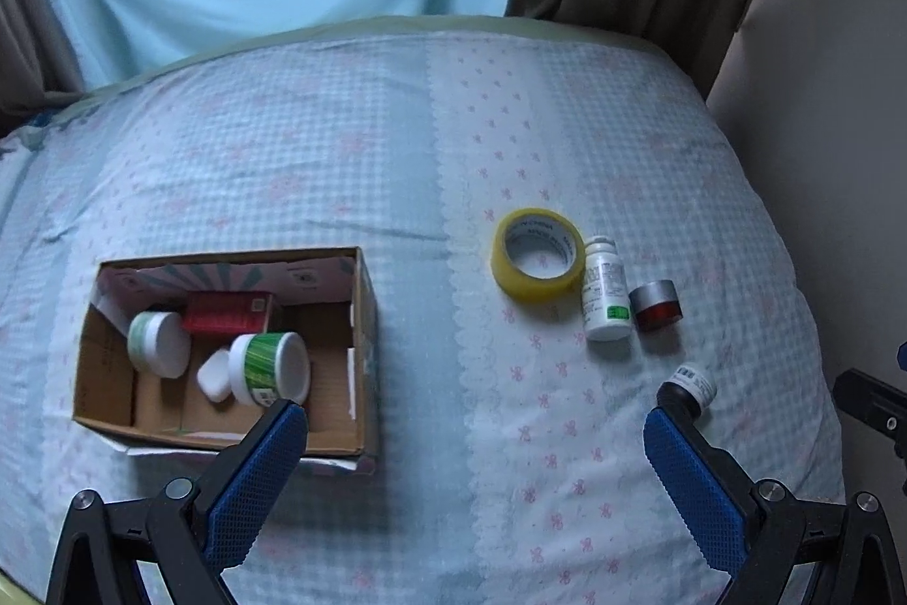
If someone looks at this photo as it is, which side, right or left, should they search for the small white bottle located at (605, 293)?
a. left
b. right
Answer: b
Splitting the image down the middle and listing items per half, on which half's list, right or left, does the small white bottle located at (605, 293) appear?
a. left
b. right
Answer: b
